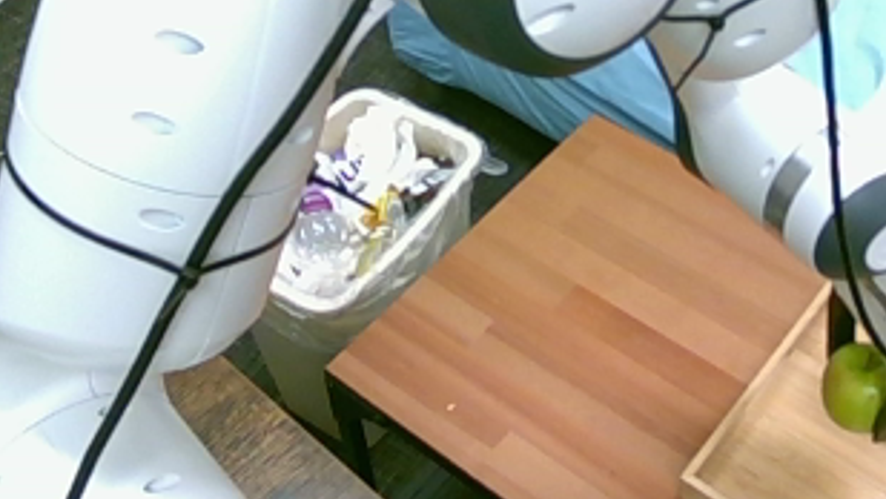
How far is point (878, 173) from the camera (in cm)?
67.8
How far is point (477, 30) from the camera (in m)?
0.379
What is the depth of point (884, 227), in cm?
67.7
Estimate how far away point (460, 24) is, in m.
0.386
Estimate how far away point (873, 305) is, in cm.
85.4
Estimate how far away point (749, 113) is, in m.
0.737
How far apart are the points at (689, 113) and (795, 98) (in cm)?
6.8
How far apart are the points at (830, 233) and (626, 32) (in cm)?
34.6
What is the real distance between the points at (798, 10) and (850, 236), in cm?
21.0
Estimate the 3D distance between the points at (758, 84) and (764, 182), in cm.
6.9
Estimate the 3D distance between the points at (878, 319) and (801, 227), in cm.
19.4
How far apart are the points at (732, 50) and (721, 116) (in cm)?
21.5
